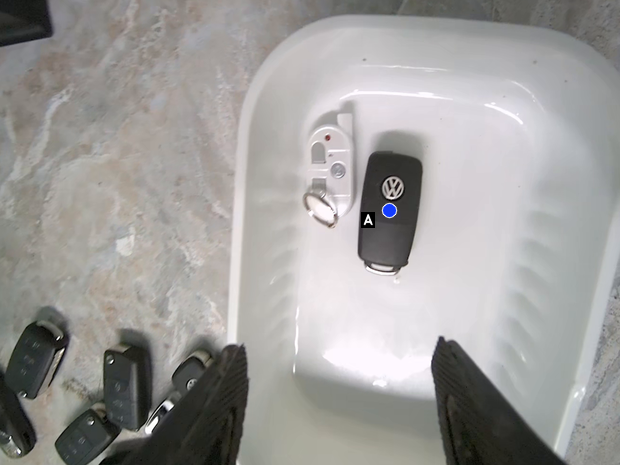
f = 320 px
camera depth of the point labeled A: 19 centimeters.
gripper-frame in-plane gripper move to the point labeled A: Right 3 centimeters, up 1 centimeter.
